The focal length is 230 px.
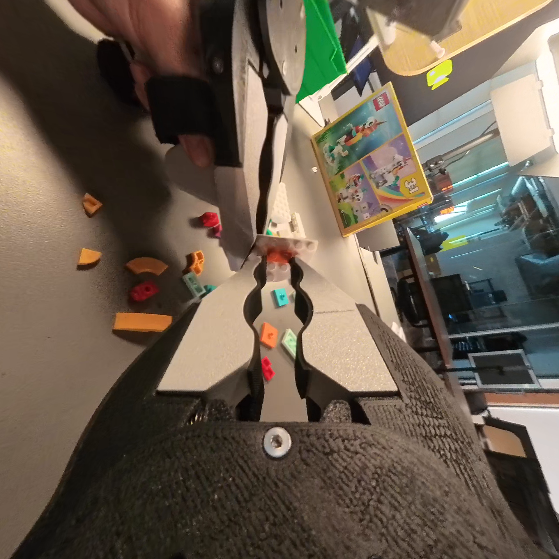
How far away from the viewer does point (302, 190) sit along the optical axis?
0.341 meters

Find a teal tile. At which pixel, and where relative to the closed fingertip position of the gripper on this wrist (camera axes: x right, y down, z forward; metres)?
[279, 297], offset (0.001, 0.031, 0.067)

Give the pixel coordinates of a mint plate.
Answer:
[289, 343]

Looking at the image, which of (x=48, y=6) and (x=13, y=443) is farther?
(x=48, y=6)

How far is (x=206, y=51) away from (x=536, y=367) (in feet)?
22.660

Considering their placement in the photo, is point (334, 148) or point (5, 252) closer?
point (5, 252)

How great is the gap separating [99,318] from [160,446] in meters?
0.087

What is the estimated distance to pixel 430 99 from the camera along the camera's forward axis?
5.593ft

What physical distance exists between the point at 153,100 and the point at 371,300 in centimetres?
43.6

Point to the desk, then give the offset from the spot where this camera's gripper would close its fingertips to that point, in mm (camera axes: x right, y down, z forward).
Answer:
(45,363), offset (-93, 47, -60)

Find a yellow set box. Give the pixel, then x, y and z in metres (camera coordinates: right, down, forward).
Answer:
(372,160), at (0.150, -0.192, 0.379)

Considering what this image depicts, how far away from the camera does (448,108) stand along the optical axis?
3.793 m

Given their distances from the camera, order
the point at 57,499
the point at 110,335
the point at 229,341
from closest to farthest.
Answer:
the point at 57,499, the point at 229,341, the point at 110,335

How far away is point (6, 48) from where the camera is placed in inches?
4.42

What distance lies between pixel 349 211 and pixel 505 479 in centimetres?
201.4

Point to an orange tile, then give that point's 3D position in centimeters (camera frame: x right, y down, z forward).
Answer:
(269, 335), at (-0.8, 4.6, 19.4)

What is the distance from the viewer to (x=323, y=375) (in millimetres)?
68

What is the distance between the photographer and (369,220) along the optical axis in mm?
391

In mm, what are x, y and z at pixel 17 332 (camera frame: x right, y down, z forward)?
(-101, 20, 90)

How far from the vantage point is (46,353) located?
9.4 cm

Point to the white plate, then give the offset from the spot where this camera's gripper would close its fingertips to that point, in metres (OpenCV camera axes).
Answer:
(297, 244), offset (0.012, -0.009, 0.000)

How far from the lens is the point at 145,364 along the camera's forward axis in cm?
7.1

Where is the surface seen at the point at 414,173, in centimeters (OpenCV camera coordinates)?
(20.5, -16.1, 35.6)
